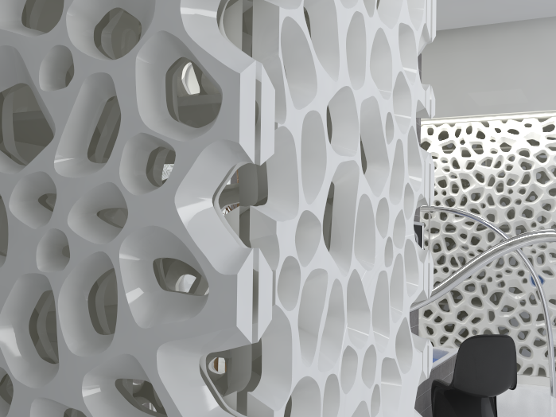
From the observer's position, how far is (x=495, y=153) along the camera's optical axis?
907cm

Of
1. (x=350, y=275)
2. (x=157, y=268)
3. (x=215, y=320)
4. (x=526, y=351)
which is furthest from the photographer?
(x=526, y=351)

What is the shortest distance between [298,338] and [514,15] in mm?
7024

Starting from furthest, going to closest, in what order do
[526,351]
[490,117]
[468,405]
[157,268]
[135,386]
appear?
[526,351] → [490,117] → [468,405] → [135,386] → [157,268]

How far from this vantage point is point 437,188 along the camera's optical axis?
8745 millimetres

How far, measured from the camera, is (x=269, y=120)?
45.2 inches

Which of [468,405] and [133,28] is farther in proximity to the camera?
[468,405]

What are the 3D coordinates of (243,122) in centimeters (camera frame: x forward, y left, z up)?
(107, 5, 13)

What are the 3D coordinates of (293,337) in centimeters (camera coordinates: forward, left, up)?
(122, -3, -23)

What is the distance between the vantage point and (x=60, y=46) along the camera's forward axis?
4.02ft

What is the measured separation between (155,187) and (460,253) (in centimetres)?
783

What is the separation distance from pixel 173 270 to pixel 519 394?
5412 millimetres

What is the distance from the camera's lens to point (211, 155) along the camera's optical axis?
3.59 ft

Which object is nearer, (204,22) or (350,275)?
(204,22)

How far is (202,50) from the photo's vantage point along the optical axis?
1093 mm

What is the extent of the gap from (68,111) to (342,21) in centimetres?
59

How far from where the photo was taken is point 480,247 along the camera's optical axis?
849cm

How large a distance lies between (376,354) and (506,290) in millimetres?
7144

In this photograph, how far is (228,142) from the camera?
107cm

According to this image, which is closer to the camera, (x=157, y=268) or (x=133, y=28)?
(x=157, y=268)

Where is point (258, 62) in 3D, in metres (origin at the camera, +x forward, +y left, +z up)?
(1.13, 0.03, 0.23)

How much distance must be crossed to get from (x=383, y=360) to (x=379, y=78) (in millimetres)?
712

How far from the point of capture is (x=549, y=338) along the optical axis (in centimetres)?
726
